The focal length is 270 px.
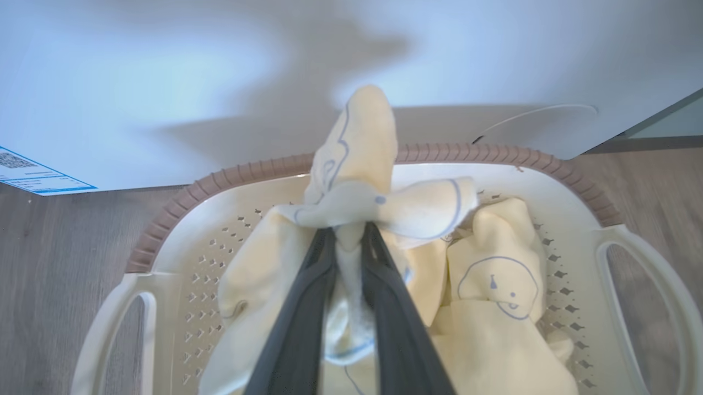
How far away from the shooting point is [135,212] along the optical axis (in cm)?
29.6

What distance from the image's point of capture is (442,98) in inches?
7.51

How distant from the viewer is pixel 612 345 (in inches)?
5.97

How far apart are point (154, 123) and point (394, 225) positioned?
19.5 centimetres

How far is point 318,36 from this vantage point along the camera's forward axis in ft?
0.423

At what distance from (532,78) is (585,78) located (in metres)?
0.043

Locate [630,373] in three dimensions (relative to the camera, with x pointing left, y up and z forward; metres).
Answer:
(-0.157, -0.099, 0.142)

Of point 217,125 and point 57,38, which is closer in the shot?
point 57,38

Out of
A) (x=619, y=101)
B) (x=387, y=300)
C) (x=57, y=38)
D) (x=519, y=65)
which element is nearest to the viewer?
(x=387, y=300)

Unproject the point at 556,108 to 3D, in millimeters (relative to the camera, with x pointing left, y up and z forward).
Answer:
(-174, 76, 222)

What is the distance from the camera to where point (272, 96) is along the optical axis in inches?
6.76

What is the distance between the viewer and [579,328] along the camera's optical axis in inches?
6.68

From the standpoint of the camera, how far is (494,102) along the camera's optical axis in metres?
0.203

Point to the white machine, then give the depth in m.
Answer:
(164,82), 0.148 m

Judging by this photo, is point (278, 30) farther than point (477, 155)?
No

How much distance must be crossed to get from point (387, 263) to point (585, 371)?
18.4 cm

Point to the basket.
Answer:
[219, 178]

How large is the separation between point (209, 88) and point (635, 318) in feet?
1.765

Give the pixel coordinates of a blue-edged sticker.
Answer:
(32,172)

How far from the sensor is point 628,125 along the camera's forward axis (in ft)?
0.903
